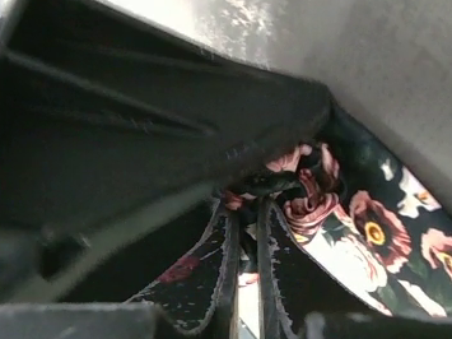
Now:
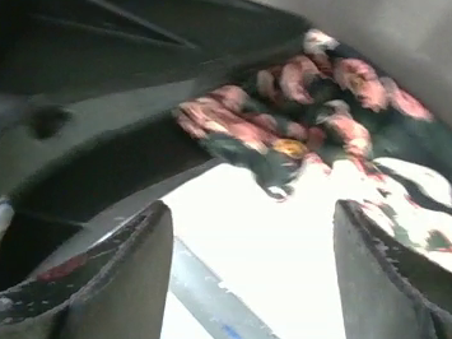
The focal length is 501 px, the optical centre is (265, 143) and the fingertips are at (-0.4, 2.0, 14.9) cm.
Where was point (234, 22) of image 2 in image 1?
[252, 97]
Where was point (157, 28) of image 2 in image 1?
[166, 114]
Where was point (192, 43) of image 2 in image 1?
[208, 128]
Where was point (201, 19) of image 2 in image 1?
[216, 96]
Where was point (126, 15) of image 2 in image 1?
[130, 102]
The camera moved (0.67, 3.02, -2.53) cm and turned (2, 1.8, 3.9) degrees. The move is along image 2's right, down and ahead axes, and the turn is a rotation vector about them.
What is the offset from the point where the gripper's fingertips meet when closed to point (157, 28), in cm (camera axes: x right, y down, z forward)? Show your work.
Match in image 1: (166, 114)
Lens distortion: small
Corrected for the turn = (166, 114) rotated by (-2, -1.8, -3.9) degrees = (149, 139)
Shift in y = 139 - 28 = 111 px
Pixels from centre = 139 - 143 = -4 px
Depth = (focal length * move down - pixels from centre * move ahead) / shift = (501 * 3.02 - (-4) * (-2.53)) / 111 = (1513.02 - 10.12) / 111 = 1502.9 / 111 = 13.5 cm
Right of the camera = (x - centre x) * depth / focal length = (157 - 265) * 13.5 / 501 = -2.9 cm
Down from the camera = (y - centre y) * depth / focal length = (28 - 143) * 13.5 / 501 = -3.1 cm
From the fingertips = (right, down, depth) - fingertips = (-2.9, -3.1, 13.5) - (-0.4, 2.0, 14.9) = (-2.5, -5.1, -1.4) cm
If I closed now, would that point be between the fingertips? no
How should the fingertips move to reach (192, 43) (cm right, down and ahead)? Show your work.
Match in image 1: (208, 128)
Lens distortion: small
Corrected for the turn = (208, 128) rotated by (-2, -1.8, -3.9) degrees = (192, 150)
Shift in y = 150 - 43 = 107 px
Pixels from centre = 150 - 143 = 7 px
Depth = (focal length * move down - pixels from centre * move ahead) / shift = (501 * 3.02 - 7 * (-2.53)) / 107 = (1513.02 - (-17.71)) / 107 = 1530.73 / 107 = 14.3 cm
Right of the camera = (x - centre x) * depth / focal length = (192 - 265) * 14.3 / 501 = -2.1 cm
Down from the camera = (y - centre y) * depth / focal length = (43 - 143) * 14.3 / 501 = -2.9 cm
From the fingertips = (right, down, depth) - fingertips = (-2.1, -2.9, 14.3) - (-0.4, 2.0, 14.9) = (-1.7, -4.9, -0.6) cm
If I closed now, would that point be between the fingertips? no
